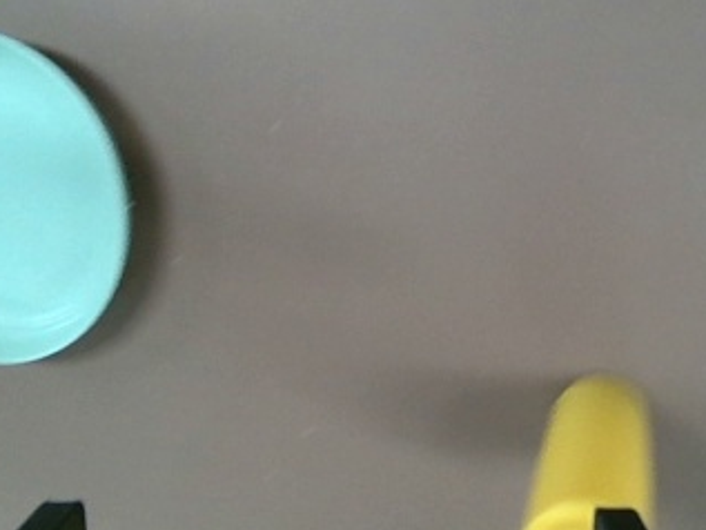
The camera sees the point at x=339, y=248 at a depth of 18.5 in.
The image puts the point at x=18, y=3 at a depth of 19.5 in.
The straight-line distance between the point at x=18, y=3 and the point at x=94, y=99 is 2.8 in.
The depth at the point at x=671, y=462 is 17.3 in.
